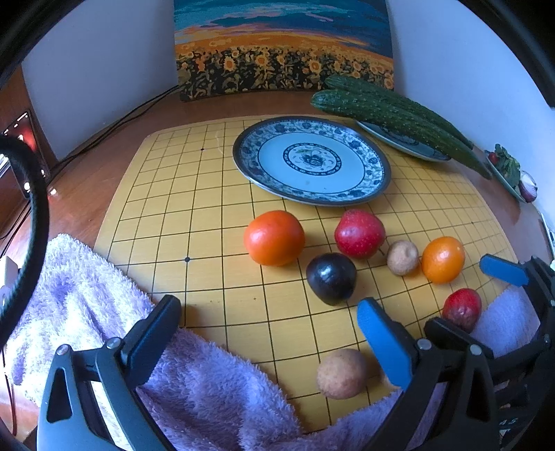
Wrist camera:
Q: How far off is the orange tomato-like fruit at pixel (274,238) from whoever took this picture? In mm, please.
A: 109 mm, roughly.
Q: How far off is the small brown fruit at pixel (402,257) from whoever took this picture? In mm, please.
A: 111 mm, roughly.
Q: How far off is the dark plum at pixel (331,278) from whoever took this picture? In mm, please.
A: 99 mm, roughly.
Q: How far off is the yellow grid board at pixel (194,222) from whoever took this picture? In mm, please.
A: 149 mm, roughly.
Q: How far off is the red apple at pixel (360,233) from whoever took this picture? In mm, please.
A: 112 mm, roughly.
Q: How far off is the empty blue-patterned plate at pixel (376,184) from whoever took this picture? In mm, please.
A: 161 mm, roughly.
